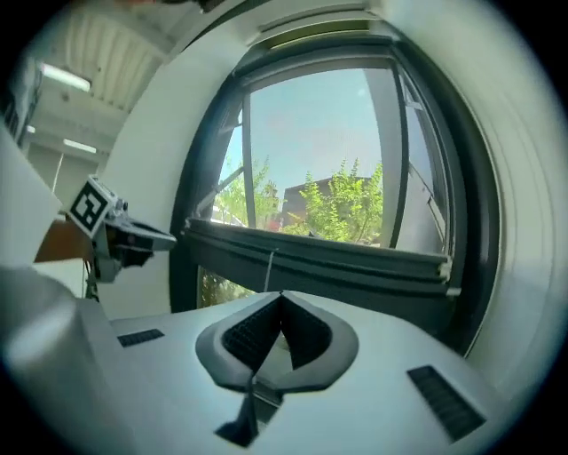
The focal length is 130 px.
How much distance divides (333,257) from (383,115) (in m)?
0.535

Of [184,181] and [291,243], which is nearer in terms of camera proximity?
[291,243]

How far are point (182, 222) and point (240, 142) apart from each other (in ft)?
1.511

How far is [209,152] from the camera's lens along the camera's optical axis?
436 mm

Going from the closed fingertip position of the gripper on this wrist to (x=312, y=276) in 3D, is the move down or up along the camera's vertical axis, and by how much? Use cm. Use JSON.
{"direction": "down", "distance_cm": 3.5}

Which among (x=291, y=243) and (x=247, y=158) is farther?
(x=247, y=158)

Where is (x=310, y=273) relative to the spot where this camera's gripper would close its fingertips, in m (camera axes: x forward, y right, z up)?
(0.115, 0.054, -0.029)

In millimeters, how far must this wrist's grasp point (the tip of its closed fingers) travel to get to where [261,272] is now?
167

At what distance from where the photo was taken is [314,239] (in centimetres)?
22.9

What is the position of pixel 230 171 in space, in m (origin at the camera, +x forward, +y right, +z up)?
(0.570, -0.239, 0.243)

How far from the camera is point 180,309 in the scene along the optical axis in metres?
0.408

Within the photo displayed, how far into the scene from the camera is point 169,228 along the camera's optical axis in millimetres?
381

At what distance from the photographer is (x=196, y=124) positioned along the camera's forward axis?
0.392m

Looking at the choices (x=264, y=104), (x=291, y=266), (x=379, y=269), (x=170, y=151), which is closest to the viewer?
(x=379, y=269)

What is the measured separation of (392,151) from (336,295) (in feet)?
1.611

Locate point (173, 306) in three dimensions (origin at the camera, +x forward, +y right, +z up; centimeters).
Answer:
(38.4, -41.5, -30.7)

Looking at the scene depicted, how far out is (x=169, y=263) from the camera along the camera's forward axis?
1.248ft

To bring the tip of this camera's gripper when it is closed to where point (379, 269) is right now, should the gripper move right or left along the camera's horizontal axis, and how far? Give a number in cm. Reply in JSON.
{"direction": "right", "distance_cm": 15.6}

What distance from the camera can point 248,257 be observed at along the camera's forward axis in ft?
0.914

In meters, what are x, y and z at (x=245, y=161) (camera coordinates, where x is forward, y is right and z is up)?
(0.611, -0.182, 0.312)

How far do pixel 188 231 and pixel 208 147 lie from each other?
311 mm

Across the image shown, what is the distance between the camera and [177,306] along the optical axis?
1.314 feet

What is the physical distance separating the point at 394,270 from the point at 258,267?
0.243 m

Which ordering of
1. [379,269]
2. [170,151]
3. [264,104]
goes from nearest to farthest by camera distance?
[379,269] → [170,151] → [264,104]

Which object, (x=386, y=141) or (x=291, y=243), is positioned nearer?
(x=291, y=243)

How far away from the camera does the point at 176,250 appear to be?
39.7cm

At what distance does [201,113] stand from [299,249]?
0.616m
